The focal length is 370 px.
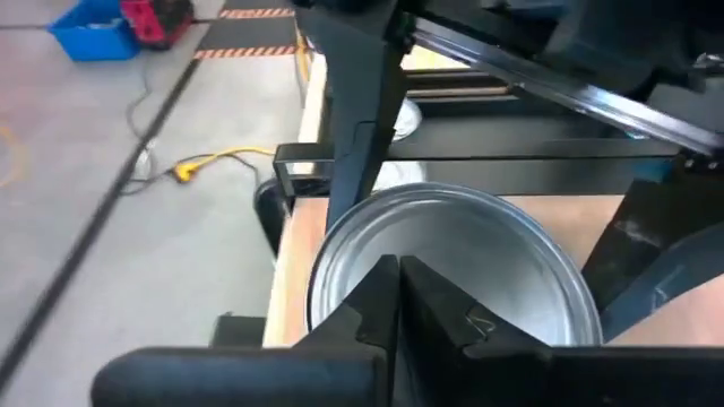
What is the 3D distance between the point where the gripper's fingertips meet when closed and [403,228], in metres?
0.015

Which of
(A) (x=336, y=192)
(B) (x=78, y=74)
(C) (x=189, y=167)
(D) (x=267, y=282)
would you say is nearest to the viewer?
(A) (x=336, y=192)

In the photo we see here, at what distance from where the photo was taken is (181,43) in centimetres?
218.5

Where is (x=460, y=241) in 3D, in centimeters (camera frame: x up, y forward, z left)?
(-1.1, 11.5, -3.0)

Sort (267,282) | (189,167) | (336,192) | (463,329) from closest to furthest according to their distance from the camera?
1. (463,329)
2. (336,192)
3. (267,282)
4. (189,167)

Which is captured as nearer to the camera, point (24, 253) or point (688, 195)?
point (688, 195)

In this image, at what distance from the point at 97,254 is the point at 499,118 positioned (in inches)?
56.41

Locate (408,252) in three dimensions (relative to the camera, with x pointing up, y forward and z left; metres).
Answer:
(-0.014, 0.116, -0.014)

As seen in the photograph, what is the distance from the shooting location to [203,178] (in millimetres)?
1491

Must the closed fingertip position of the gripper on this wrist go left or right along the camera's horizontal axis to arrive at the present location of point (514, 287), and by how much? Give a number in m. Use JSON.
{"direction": "right", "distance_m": 0.033}

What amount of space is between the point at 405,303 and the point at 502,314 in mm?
34

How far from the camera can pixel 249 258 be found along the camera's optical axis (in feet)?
4.077

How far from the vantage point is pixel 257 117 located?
1709 mm

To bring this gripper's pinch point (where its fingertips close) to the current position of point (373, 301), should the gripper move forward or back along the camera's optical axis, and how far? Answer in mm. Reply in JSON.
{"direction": "back", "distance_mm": 35}

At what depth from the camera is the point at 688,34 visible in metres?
0.085

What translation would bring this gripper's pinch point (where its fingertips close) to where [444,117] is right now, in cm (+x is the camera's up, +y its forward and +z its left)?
(12.6, 32.2, -8.3)

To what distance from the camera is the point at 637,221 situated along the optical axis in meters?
0.106

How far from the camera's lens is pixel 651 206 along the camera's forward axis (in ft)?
0.342

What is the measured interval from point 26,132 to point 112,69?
22.12 inches

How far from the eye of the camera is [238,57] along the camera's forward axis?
6.749ft

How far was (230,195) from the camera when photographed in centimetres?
142.4

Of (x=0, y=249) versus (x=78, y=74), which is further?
(x=78, y=74)

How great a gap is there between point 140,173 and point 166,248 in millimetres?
444

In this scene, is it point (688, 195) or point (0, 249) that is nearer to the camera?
point (688, 195)

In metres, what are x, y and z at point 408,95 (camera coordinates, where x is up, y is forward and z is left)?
(0.136, 0.447, -0.053)

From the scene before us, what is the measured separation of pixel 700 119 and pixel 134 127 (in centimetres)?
204.8

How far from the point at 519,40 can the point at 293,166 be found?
0.315ft
